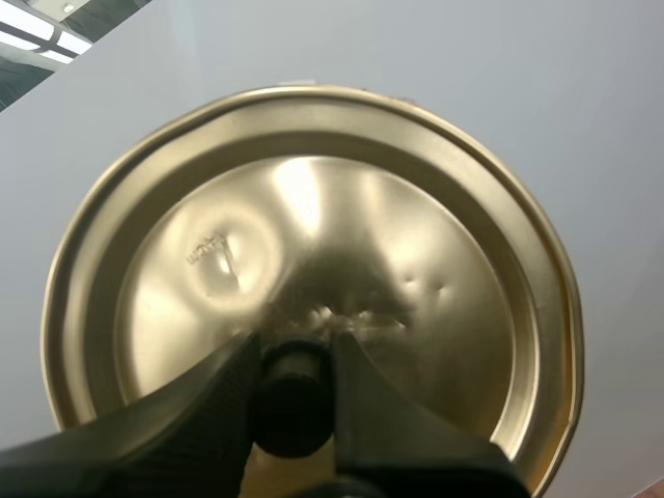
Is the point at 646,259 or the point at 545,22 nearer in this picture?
the point at 545,22

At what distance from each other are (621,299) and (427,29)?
0.354 metres

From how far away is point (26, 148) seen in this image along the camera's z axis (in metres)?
0.366

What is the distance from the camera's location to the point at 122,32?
34.9 cm

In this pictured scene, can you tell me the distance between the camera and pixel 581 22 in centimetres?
33.8

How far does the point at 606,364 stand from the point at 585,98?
307 mm

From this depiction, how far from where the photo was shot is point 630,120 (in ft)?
1.219

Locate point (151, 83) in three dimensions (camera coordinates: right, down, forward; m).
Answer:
(-0.165, -0.145, 0.352)

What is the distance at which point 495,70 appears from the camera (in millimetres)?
341

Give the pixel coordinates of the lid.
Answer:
[310, 271]

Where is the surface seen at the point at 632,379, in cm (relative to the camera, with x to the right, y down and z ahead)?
(35.4, 15.9, 48.2)

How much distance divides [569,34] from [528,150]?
99mm

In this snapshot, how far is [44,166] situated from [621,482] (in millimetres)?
777

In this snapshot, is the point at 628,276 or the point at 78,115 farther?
the point at 628,276

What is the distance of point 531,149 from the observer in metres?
0.365

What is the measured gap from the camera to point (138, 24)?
1.138 ft

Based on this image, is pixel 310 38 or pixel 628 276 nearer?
pixel 310 38

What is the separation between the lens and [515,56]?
340 millimetres
